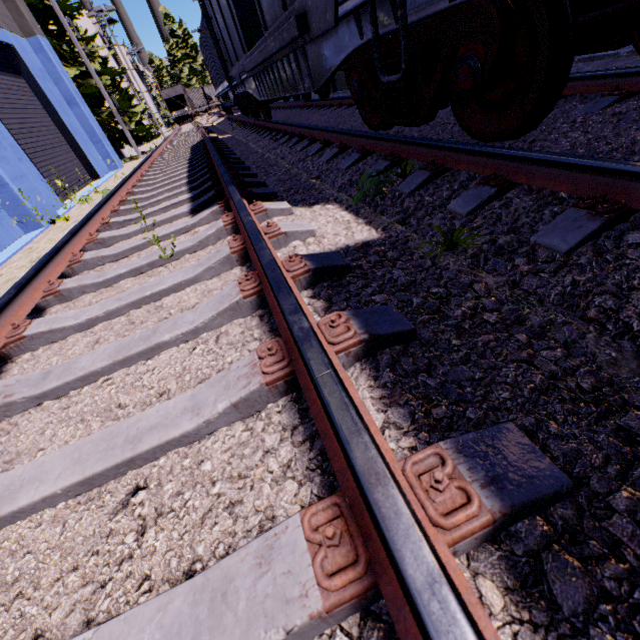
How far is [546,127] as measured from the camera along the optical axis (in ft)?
10.3

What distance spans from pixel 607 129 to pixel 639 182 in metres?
1.57

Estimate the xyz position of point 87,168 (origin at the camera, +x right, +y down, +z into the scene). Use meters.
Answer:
(-9.81, -6.40, 13.55)

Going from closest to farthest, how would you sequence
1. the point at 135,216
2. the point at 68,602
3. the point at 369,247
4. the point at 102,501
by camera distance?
the point at 68,602 → the point at 102,501 → the point at 369,247 → the point at 135,216

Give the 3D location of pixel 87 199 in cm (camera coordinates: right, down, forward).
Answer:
(-635, -329, 877)

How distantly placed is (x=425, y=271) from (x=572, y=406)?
110 centimetres

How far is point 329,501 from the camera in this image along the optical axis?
87 cm

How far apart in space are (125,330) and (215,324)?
862 millimetres

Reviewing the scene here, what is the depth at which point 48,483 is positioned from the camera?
51.5 inches

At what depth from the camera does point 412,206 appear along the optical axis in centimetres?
276

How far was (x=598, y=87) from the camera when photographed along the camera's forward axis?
340cm

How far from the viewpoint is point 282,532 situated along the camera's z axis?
0.87m

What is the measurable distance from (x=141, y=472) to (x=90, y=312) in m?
1.74

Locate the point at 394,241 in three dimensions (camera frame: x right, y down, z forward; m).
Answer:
(0.56, -0.59, 2.43)

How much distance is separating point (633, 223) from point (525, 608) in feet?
6.19

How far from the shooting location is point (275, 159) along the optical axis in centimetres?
645

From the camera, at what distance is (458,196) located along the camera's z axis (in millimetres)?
2566

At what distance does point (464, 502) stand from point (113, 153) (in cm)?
1984

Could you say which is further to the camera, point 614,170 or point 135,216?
point 135,216

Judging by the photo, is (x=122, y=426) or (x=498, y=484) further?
(x=122, y=426)

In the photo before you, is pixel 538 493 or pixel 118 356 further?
pixel 118 356

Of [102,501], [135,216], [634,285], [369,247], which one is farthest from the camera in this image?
[135,216]

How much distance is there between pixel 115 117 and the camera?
58.6ft
